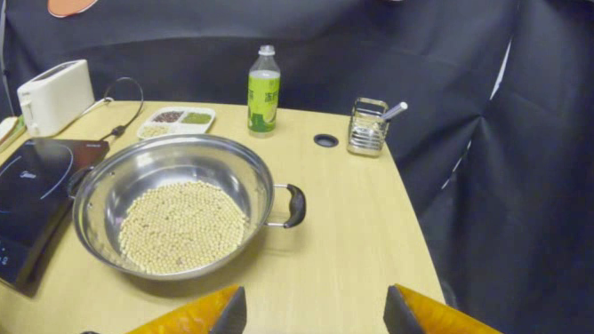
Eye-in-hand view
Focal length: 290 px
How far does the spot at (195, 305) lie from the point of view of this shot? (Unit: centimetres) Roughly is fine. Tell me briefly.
Seen from the camera, the spot at (195, 305) lies at a depth of 11 centimetres.
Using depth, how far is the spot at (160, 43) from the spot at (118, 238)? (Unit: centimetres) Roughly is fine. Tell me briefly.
Straight-line distance, the spot at (160, 43) to the spot at (118, 238): 66 centimetres.
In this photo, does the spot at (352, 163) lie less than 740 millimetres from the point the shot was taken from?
yes
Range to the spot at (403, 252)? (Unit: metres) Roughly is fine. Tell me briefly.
Measured from the camera, the spot at (403, 252) is 0.37 metres away.
